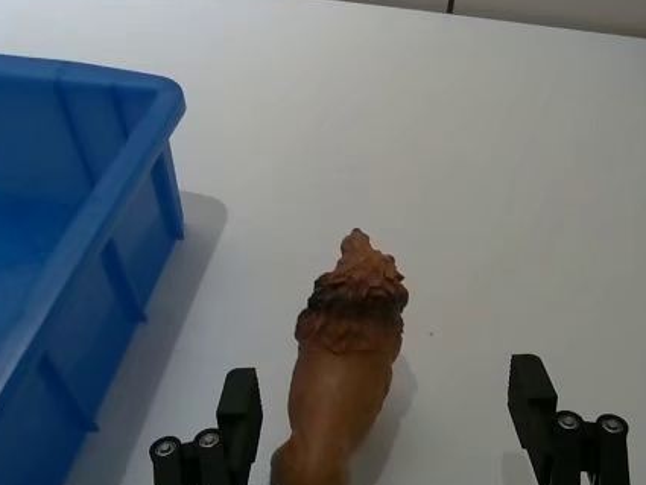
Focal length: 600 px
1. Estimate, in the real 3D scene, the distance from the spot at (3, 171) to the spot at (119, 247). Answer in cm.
~12.1cm
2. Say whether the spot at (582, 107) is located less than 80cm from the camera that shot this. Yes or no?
yes
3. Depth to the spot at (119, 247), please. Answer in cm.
~21.1cm
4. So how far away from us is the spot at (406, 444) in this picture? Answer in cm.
~21.6cm
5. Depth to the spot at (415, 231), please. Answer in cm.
~28.9cm
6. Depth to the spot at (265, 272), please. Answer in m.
~0.271m
